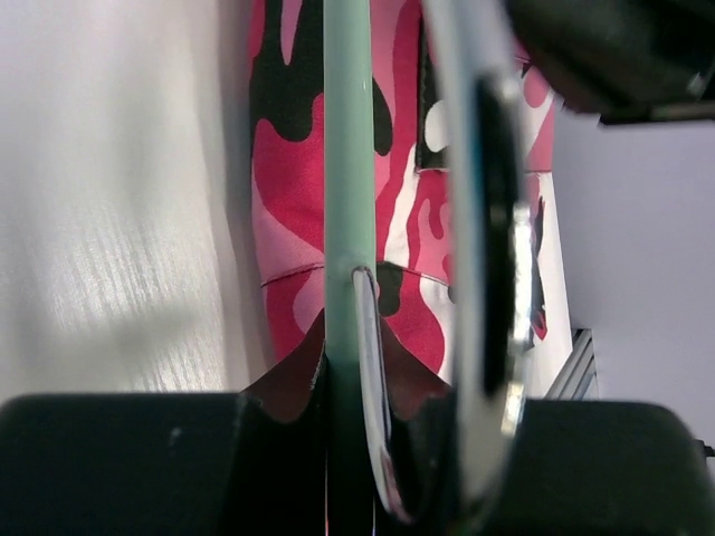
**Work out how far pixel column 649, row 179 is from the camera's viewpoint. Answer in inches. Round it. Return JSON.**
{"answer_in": 24}

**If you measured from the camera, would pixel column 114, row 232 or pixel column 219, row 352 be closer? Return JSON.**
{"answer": "pixel column 114, row 232"}

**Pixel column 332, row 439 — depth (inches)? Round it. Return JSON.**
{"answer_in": 4}

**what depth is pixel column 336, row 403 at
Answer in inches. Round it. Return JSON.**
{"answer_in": 4}

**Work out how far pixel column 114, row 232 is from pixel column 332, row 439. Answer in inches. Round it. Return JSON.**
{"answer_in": 4}

